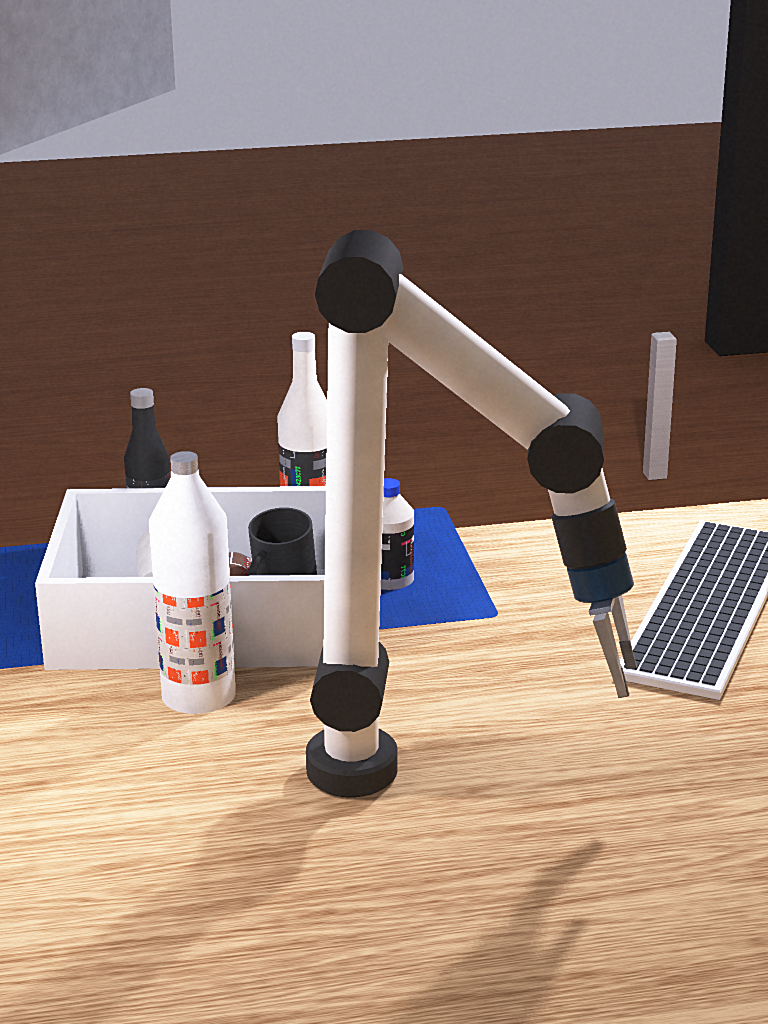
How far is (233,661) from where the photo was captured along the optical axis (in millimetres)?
2121

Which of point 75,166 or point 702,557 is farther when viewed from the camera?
point 75,166

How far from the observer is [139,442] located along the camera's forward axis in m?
2.40

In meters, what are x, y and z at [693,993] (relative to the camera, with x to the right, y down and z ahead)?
(0.288, 0.448, 1.672)

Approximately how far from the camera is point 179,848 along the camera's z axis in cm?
187.5

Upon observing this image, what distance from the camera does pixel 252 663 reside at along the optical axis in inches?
86.46

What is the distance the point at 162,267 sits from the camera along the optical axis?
5.44 meters

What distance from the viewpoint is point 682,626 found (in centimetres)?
224.6

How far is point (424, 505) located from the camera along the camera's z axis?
396.4cm

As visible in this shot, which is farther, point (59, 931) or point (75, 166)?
point (75, 166)

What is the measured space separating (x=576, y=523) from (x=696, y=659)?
0.41 m

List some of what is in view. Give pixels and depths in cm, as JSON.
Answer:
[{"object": "keyboard", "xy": [703, 612], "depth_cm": 227.7}, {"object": "mug", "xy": [282, 543], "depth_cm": 221.4}]

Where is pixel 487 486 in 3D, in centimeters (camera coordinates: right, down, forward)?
(23.3, -5.7, 404.9)

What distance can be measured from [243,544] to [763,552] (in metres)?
0.70

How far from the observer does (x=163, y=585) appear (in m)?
2.04

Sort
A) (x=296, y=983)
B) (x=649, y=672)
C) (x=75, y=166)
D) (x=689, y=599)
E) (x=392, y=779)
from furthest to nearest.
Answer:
(x=75, y=166) > (x=689, y=599) > (x=649, y=672) > (x=392, y=779) > (x=296, y=983)

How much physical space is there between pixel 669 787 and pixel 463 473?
2184 millimetres

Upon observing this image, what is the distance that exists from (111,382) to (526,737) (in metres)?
2.77
